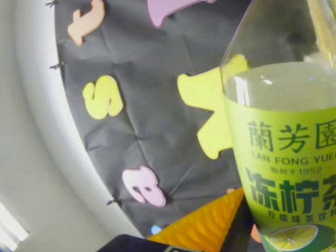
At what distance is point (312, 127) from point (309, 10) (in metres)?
0.046

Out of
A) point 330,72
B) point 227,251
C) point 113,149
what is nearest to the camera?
point 330,72

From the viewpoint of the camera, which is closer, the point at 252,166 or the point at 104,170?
the point at 252,166

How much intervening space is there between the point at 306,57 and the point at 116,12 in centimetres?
110.3

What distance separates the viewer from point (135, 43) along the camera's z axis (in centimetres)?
98.1

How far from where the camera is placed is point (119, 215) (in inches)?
62.19

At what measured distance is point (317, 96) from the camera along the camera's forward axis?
0.065 m

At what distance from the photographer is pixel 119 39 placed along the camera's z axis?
102.8 cm

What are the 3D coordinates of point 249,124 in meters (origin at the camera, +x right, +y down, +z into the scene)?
(0.028, -0.001, 0.083)

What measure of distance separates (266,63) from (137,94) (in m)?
1.006

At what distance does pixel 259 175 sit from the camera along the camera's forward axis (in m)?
0.092

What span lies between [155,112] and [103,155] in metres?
0.533

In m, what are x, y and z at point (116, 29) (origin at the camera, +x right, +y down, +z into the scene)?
(-0.266, -0.441, 1.018)

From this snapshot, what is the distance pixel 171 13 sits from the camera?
2.778 feet

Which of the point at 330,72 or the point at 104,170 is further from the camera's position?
the point at 104,170

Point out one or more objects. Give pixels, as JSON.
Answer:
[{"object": "clear plastic bottle", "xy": [298, 109]}]

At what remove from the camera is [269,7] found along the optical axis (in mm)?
73

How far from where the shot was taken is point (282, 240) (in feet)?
0.346
